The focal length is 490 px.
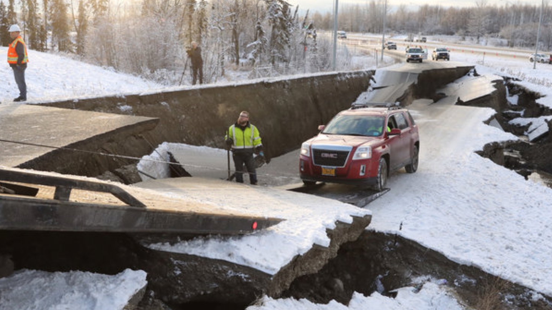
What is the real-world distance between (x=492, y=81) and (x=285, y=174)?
981 inches

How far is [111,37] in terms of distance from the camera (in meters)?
46.1

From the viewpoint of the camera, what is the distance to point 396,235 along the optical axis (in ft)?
30.2

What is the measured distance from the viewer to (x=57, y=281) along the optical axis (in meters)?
5.01

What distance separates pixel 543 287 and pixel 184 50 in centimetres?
5071

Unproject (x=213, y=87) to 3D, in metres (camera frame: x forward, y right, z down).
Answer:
(15.35, -1.94, -2.12)

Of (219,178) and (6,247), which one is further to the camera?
(219,178)

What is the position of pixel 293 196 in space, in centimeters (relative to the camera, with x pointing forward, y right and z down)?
(983, 35, 82)

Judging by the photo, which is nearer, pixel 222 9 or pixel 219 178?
pixel 219 178

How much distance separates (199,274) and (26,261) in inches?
70.3

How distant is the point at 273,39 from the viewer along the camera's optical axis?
60.9 m

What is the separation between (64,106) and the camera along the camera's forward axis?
1083cm

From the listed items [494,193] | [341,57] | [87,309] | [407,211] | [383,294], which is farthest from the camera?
[341,57]

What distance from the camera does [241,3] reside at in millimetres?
72708

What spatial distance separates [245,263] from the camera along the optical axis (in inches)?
229

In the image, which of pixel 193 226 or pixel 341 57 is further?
pixel 341 57

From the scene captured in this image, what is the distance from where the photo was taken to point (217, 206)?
6733 millimetres

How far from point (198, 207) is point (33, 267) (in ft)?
6.06

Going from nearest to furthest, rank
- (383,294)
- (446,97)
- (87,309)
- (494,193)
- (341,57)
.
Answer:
(87,309), (383,294), (494,193), (446,97), (341,57)

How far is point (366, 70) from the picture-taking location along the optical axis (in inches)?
1112

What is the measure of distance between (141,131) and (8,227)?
542cm

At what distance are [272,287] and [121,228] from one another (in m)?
1.95

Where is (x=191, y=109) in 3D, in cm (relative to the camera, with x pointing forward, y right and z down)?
(1414, -240, -131)
